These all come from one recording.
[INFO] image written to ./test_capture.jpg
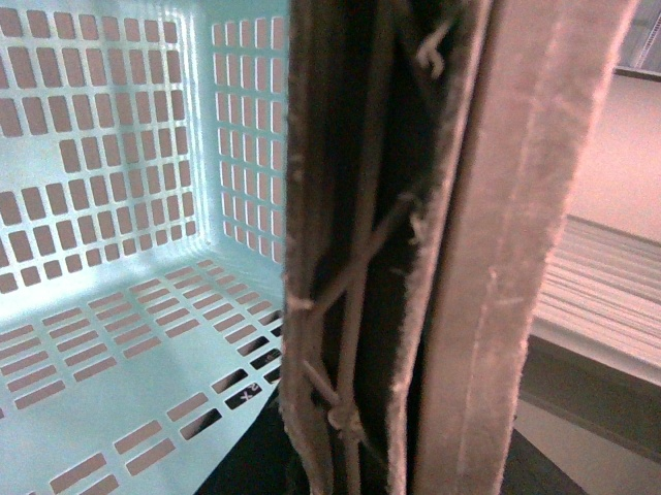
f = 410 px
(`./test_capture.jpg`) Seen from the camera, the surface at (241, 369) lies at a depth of 26.9 centimeters.
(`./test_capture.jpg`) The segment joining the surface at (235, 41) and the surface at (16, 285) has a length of 23.1 centimeters.
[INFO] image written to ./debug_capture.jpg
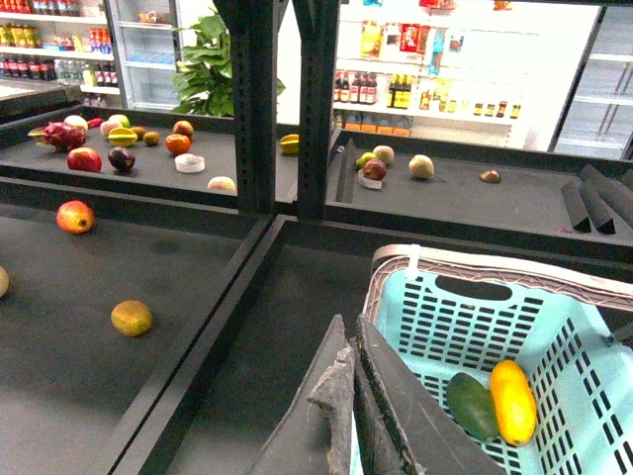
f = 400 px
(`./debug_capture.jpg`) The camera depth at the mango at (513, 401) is 53.1 centimeters.
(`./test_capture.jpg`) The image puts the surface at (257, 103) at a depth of 30.1 centimeters.
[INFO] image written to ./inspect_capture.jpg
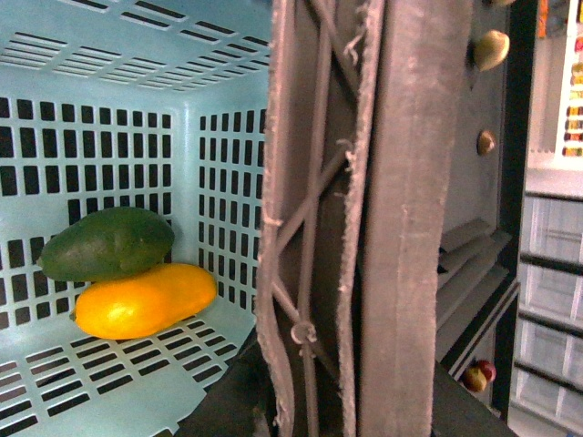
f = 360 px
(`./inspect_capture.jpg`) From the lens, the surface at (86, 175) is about 28.4 centimeters away.
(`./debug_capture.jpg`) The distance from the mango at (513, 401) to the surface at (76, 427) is 59.4 centimeters.
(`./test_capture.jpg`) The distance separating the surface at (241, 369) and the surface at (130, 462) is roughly 7.9 centimeters.
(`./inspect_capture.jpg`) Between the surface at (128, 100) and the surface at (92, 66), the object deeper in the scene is the surface at (128, 100).
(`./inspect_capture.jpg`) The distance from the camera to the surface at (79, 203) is 28.1 centimeters.
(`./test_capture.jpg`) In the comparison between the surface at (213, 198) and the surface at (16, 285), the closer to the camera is the surface at (16, 285).
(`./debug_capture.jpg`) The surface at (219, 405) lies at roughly 57.2 centimeters from the camera.
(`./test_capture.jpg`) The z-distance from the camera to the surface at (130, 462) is 21.6 centimeters.
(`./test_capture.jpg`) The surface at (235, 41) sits 29.2 centimeters from the camera.
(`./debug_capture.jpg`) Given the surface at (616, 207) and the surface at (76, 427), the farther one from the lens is the surface at (616, 207).
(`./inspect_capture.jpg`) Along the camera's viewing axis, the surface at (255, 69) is 25.0 centimeters out.
